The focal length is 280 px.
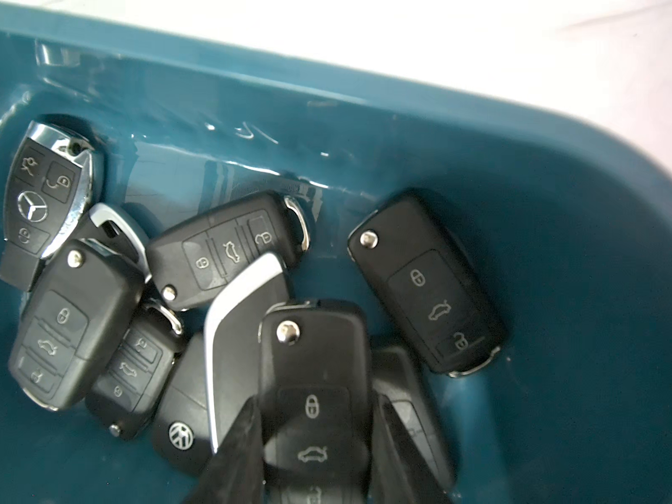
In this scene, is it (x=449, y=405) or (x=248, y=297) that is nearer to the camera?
(x=248, y=297)

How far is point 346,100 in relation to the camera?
0.208 feet

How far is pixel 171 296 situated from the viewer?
0.113 meters

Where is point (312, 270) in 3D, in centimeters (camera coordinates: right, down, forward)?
(-1.1, 0.8, 12.3)

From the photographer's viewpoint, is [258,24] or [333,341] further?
[258,24]

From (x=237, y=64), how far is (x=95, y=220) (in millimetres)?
102

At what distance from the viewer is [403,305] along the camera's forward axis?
0.105 m

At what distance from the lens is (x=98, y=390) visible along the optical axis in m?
0.122

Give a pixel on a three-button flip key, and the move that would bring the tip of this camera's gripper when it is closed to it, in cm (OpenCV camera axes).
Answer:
(314,349), offset (-0.1, -2.5, -1.5)

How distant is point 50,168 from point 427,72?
161 mm

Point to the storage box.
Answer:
(469, 117)

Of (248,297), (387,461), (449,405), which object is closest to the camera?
(387,461)

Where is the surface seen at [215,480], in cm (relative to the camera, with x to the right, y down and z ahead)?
(-2.6, 4.7, 6.0)

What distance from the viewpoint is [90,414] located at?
134 mm

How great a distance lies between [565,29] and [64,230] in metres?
0.212

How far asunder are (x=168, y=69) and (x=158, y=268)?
73 mm

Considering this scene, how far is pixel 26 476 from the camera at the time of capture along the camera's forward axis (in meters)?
0.110

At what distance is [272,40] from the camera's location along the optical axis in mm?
116

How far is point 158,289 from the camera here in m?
0.114
